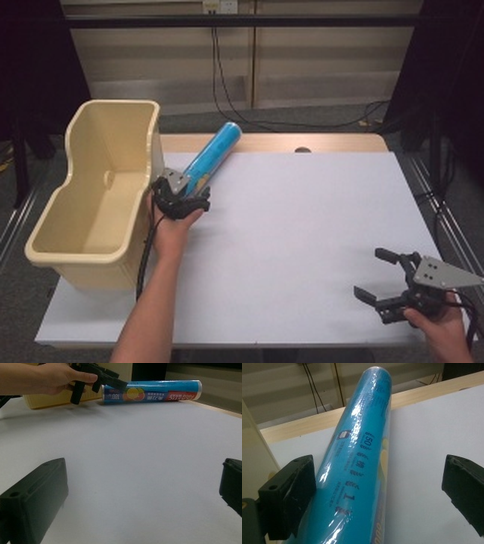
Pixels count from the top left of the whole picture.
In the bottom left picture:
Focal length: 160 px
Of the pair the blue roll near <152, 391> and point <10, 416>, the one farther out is the blue roll near <152, 391>.
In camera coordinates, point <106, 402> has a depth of 47 cm.
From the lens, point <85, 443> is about 30 cm away.
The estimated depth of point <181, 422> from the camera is 37 cm.
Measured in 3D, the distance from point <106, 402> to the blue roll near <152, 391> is 14 cm.
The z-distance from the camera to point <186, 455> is 26 cm.
